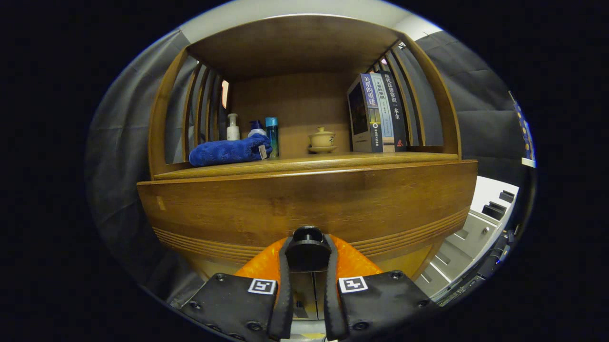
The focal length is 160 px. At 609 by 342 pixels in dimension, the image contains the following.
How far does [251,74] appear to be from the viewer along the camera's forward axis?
46.5 centimetres

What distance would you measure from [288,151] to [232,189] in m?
0.423

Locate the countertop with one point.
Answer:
[304, 164]

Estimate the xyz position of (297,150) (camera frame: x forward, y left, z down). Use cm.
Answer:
(55.3, 3.9, -11.1)

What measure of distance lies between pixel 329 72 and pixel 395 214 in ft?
2.085

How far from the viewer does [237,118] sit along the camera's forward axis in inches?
21.12

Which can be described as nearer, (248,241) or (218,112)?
(248,241)

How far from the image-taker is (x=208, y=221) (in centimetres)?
15.6

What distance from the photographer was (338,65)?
0.445 m

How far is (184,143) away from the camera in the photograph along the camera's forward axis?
30.5 centimetres

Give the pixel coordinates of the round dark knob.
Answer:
(308, 236)

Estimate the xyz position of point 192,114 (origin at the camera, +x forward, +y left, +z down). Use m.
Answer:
(0.327, 0.339, -0.211)

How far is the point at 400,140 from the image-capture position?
13.64 inches

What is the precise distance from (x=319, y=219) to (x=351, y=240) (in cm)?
5.0

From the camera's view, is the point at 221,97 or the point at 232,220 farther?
the point at 221,97

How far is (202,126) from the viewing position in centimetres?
39.2

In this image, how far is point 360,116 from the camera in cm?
39.5

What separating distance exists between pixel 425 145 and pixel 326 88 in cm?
43.1

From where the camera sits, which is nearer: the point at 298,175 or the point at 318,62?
the point at 298,175
